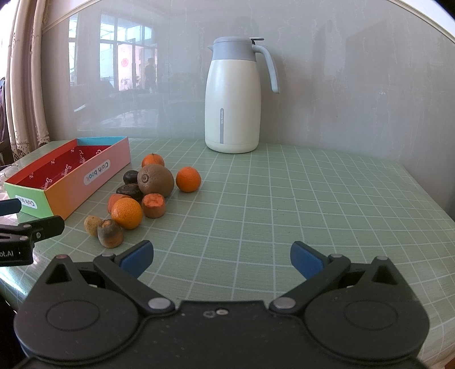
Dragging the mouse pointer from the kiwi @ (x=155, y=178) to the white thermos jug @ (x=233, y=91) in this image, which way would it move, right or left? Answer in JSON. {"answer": "right"}
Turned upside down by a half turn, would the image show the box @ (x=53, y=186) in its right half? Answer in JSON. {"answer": "yes"}
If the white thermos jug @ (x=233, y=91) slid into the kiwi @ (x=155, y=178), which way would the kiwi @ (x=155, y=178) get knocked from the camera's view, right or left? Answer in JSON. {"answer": "left"}
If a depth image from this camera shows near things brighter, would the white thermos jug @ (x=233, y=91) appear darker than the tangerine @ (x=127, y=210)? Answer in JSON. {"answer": "yes"}
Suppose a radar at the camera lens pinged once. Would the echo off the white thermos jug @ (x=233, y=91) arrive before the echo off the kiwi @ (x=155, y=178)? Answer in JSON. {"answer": "no"}
